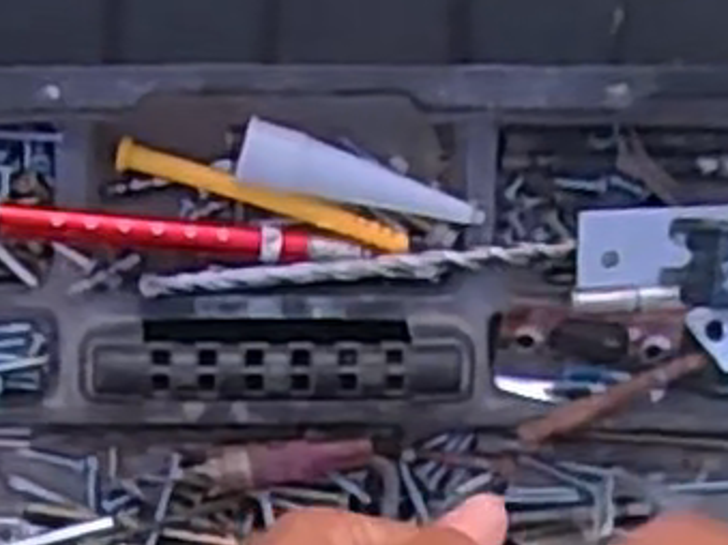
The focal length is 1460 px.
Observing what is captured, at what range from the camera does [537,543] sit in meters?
0.47

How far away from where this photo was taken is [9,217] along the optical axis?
44.1 centimetres

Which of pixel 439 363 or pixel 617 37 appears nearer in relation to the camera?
pixel 439 363

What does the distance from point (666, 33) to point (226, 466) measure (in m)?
0.20

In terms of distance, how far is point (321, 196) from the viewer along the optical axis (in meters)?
0.46

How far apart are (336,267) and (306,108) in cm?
5.1

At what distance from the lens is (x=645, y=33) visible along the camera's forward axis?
500 millimetres

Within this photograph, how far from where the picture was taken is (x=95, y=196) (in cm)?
46.4

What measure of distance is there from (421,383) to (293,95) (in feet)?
0.32

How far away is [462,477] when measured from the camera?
1.605 feet

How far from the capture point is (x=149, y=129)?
46.3 cm

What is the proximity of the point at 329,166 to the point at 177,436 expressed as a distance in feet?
0.34

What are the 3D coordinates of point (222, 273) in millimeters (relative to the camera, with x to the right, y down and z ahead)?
(-45, 0, 460)

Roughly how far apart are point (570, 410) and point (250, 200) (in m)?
0.12

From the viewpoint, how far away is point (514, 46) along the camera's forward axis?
49.6 centimetres

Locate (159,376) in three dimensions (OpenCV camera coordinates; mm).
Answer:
(-61, 31, 436)

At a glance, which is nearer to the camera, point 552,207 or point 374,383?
point 374,383

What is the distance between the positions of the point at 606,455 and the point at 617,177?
0.298ft

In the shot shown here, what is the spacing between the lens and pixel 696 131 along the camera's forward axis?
48.3 cm

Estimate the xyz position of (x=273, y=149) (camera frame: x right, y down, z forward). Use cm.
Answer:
(-2.8, -3.8, 45.2)
